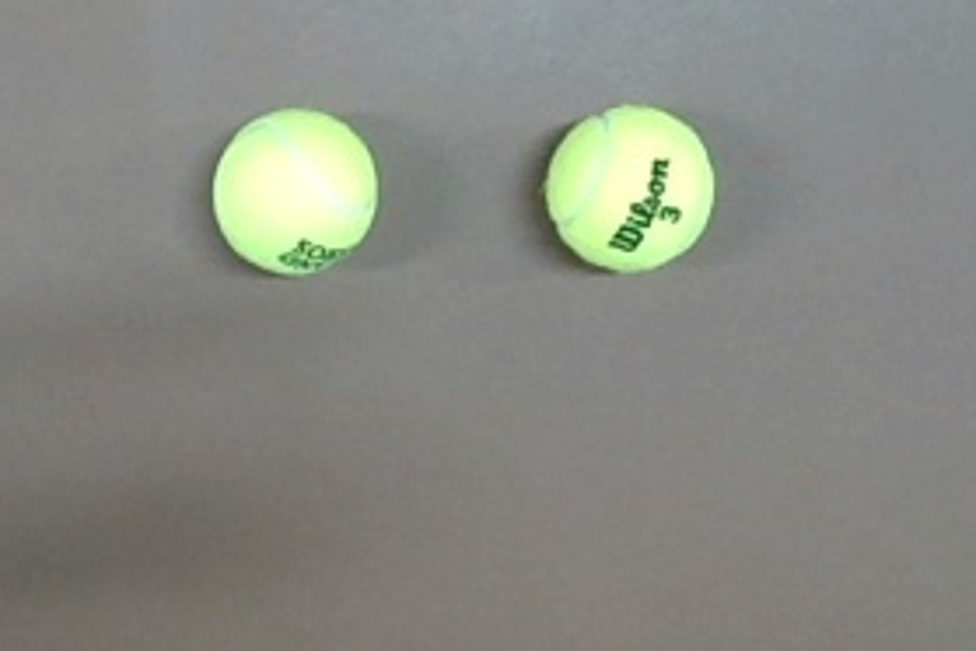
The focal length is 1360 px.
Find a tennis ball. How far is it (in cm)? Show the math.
Position in the image: (295, 176)
Endpoints: (295, 110), (295, 274)
Span in the image = 274 - 110 = 164 px
Physical span ≈ 6.6 cm
Depth = focal length · physical span / span in the image = 1360 · 6.6 / 164 = 54.7 cm
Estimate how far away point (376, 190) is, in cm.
59.3
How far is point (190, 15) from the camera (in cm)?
58.1
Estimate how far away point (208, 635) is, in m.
0.63
